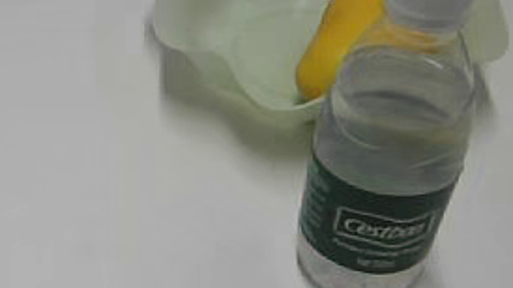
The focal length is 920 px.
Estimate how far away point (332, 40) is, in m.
0.512
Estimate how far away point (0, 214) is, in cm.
46.8
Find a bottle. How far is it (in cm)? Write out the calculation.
Position in the image: (394, 126)
Endpoints: (323, 109), (466, 138)
Apparent size = √((466 - 323)² + (138 - 109)²) = 146 px
Physical size ≈ 5.7 cm
Depth = focal length × physical size / apparent size = 920 × 5.7 / 146 = 35.9 cm
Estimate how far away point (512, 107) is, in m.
0.542
